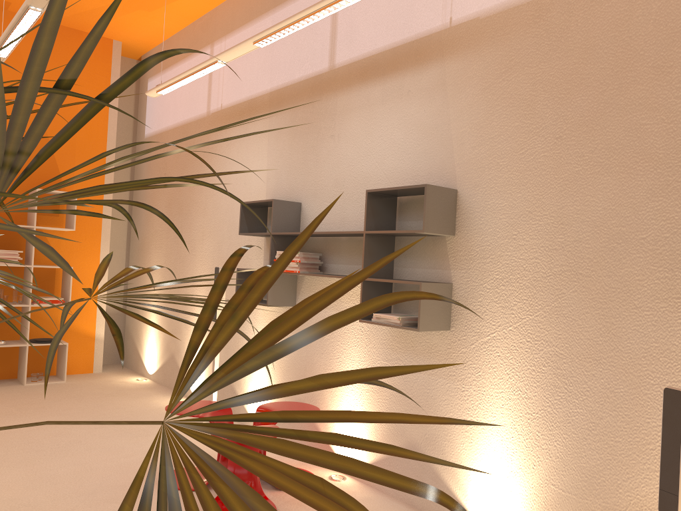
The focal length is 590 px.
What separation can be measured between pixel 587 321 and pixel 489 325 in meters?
0.54

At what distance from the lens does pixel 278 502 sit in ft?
11.2

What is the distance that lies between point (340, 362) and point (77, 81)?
4.72 meters

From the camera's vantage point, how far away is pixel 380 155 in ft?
12.5

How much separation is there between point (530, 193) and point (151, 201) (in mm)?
5009

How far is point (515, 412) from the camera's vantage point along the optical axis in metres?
2.94

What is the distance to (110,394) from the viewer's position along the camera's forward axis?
18.9 ft

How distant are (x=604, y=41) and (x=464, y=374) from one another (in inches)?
70.1

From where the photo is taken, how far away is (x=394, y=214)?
3.66 m

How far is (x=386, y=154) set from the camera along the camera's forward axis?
3.77m

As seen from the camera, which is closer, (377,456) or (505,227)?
(505,227)

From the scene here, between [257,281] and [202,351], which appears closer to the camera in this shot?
[202,351]

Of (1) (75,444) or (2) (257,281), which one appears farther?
(1) (75,444)

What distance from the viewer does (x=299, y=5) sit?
15.2 ft

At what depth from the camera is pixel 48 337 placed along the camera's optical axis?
646cm

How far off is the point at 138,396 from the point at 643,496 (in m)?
4.63

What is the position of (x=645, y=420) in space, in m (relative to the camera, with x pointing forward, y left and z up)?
(2.46, -1.27, -0.69)

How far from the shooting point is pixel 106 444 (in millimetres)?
4265

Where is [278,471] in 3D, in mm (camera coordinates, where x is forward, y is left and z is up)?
(962, 101, -352)

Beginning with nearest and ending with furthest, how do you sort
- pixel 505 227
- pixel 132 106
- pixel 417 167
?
pixel 505 227
pixel 417 167
pixel 132 106

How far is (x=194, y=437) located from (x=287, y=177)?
3781 mm

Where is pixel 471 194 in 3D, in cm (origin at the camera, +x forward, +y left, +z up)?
(323, -72, 33)

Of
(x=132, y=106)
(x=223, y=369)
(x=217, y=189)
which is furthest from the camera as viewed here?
(x=132, y=106)
